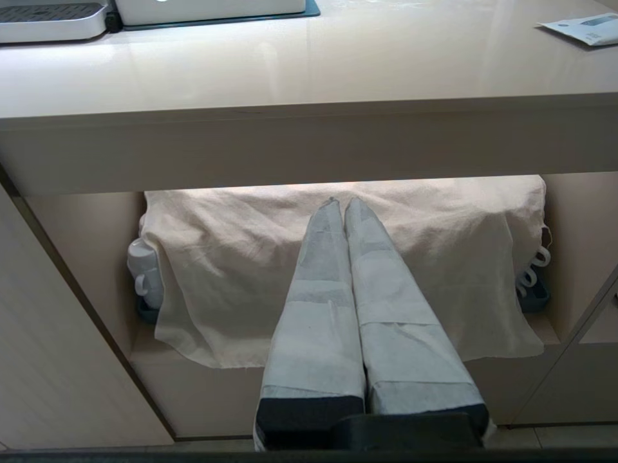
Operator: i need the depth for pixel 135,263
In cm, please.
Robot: 72.0 centimetres
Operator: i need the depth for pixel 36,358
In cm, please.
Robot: 71.8 centimetres
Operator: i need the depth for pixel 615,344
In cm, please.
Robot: 76.6 centimetres
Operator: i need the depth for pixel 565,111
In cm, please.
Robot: 42.8 centimetres
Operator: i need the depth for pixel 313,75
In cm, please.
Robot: 46.9 centimetres
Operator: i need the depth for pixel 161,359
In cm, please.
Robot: 76.5 centimetres
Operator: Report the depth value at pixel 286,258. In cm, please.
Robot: 73.7 centimetres
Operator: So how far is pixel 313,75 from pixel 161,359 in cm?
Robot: 57.9 centimetres
